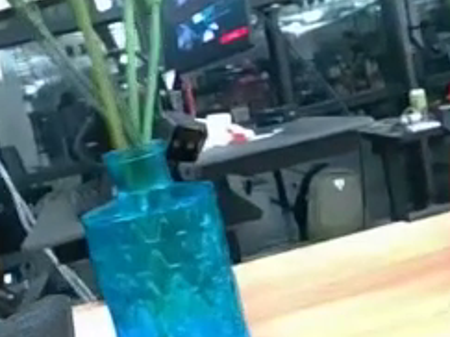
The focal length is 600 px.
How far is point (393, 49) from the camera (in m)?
3.769
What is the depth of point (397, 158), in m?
2.675
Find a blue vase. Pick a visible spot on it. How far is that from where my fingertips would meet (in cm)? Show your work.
Where the fingertips would meet: pixel (281, 317), depth ≈ 10.9 cm
Blue vase: pixel (156, 232), depth ≈ 26.1 cm
Ahead = object depth − fingertip depth = 26.1 − 10.9 = 15.2 cm
Right of the fingertips ≈ -3.9 cm
Down from the fingertips ≈ -1.1 cm
Total distance = √(ahead² + right² + down²) = √(15.2² + (-3.9)² + (-1.1)²) = 15.7 cm
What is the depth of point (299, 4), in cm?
367.6
